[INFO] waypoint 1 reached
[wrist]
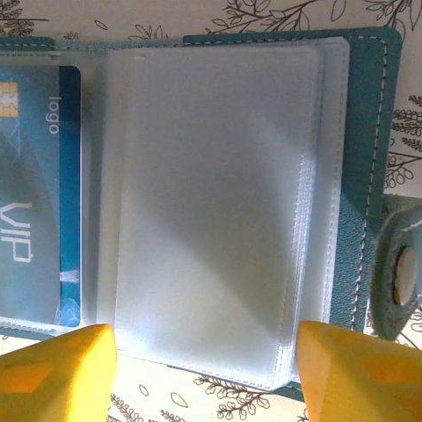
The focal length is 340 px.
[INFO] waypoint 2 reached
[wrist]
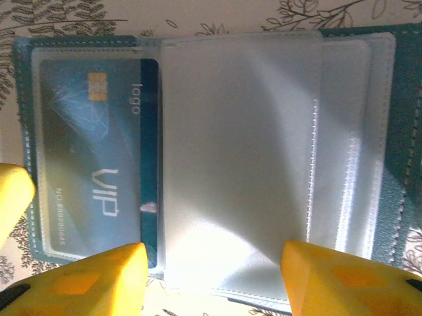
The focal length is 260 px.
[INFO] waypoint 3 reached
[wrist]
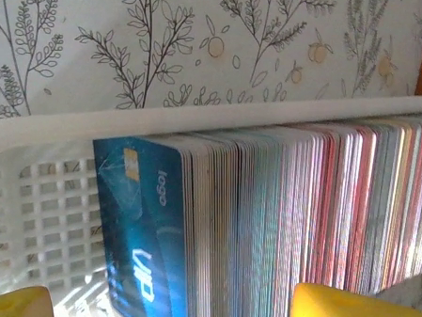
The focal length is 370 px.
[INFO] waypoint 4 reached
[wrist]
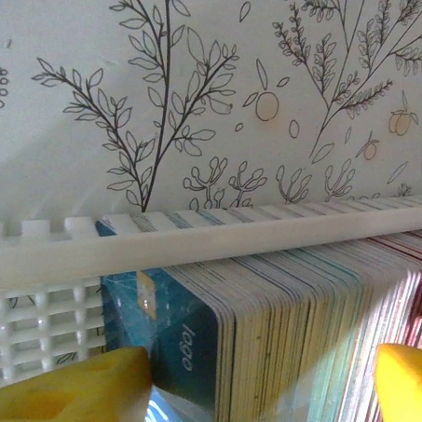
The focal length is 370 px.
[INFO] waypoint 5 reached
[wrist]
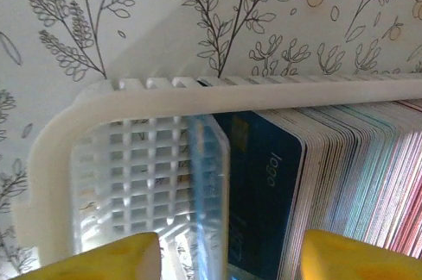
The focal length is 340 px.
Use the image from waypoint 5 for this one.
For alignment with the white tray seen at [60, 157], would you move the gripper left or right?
Left

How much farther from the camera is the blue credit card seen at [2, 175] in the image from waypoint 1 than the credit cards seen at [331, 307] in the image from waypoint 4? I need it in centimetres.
3.3cm

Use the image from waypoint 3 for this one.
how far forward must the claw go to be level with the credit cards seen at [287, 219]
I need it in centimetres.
Approx. 4.3cm

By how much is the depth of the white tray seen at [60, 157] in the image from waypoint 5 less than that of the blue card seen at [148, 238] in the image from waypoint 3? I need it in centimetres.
5.2cm

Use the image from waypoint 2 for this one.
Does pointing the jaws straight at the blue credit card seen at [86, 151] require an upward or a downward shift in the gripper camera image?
Up

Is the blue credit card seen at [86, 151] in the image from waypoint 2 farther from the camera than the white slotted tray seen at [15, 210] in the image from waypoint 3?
No

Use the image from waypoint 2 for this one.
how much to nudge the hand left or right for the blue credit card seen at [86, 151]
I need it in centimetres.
Left by 5.4cm

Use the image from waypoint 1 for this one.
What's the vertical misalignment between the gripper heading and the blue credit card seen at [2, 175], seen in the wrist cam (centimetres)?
Up by 3.5cm

